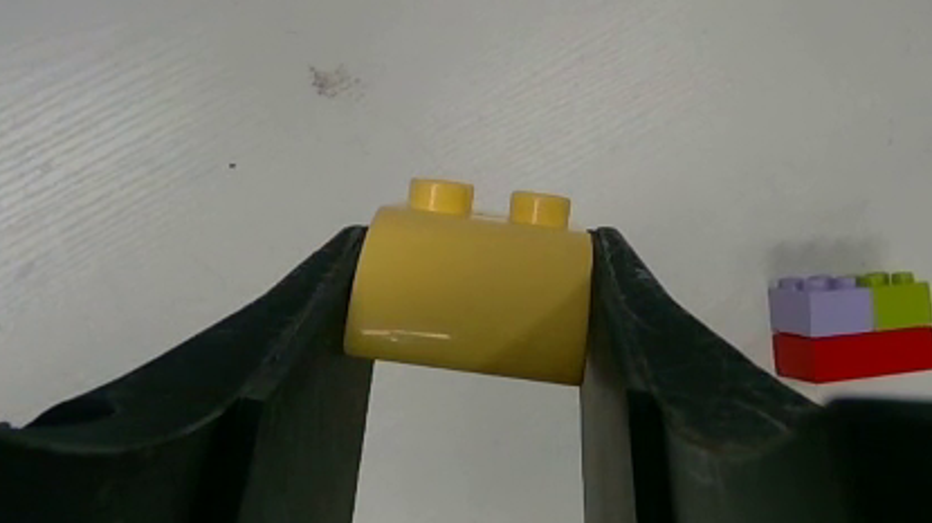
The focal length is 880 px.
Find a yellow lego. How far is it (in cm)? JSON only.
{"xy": [461, 290], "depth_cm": 11.7}
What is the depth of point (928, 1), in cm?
44.6
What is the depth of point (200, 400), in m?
0.077
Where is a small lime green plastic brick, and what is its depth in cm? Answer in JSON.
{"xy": [901, 297], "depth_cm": 38.4}
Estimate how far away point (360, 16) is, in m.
0.366
